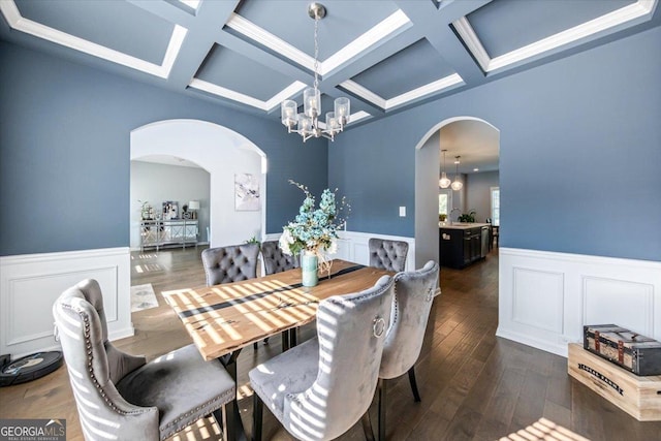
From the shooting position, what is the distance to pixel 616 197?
210cm

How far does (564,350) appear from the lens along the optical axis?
7.62 feet

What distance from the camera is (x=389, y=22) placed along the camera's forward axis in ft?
6.59

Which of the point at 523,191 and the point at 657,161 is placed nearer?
the point at 657,161

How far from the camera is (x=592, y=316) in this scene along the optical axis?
2209mm

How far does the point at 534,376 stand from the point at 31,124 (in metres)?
4.84

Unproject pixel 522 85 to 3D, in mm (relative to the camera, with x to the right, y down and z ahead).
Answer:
(1967, -1389, 2553)

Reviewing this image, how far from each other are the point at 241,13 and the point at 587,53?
2.98 metres

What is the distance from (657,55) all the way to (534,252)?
70.0 inches

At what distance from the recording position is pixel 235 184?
21.3ft

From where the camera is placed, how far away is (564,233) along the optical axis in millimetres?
2352

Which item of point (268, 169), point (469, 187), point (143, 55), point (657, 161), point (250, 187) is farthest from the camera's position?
point (469, 187)

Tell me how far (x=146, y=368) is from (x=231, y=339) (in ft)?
2.12

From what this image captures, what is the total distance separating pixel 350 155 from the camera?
4426mm

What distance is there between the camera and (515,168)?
2.62 metres

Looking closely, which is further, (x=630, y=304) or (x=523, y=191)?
(x=523, y=191)

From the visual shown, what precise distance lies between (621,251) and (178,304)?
136 inches

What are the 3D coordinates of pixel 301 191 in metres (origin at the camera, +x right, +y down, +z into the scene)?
(-0.51, -0.50, 4.32)

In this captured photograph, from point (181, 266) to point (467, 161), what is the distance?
8737mm

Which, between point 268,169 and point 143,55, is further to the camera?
point 268,169

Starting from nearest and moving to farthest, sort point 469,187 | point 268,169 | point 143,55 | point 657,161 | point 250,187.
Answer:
point 657,161, point 143,55, point 268,169, point 250,187, point 469,187

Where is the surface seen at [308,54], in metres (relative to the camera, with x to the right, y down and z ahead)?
(-0.22, -1.64, 2.45)

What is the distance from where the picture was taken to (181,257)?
282 inches
